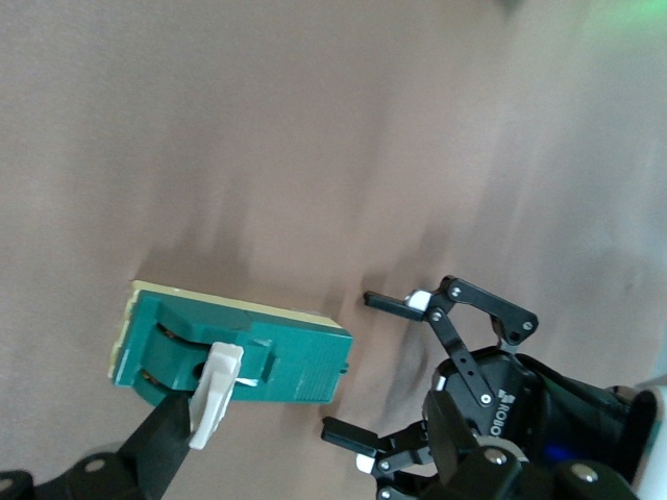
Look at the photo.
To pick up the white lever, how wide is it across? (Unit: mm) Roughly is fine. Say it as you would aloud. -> Thirteen millimetres
